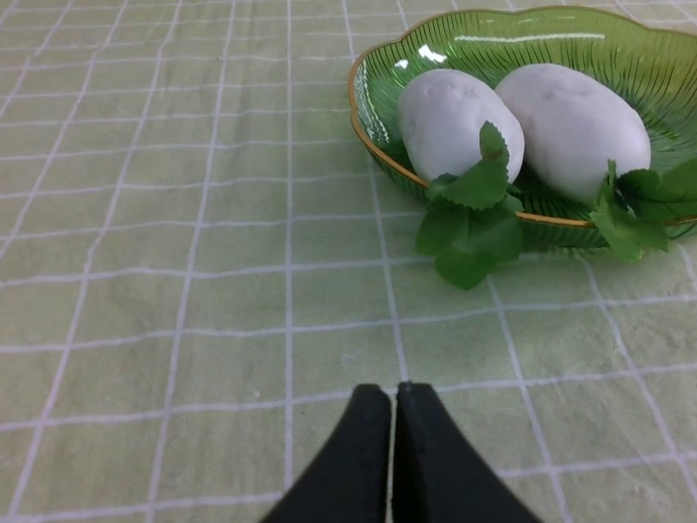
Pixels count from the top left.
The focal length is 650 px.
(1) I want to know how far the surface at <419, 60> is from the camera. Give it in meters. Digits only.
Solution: 0.424
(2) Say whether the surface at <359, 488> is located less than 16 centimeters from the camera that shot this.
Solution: yes
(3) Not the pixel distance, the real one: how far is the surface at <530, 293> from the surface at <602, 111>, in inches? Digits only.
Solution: 3.8
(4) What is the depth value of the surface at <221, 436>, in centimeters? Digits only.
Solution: 24.9
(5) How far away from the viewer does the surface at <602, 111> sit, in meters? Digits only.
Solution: 0.311
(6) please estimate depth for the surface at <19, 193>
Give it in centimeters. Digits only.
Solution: 37.5
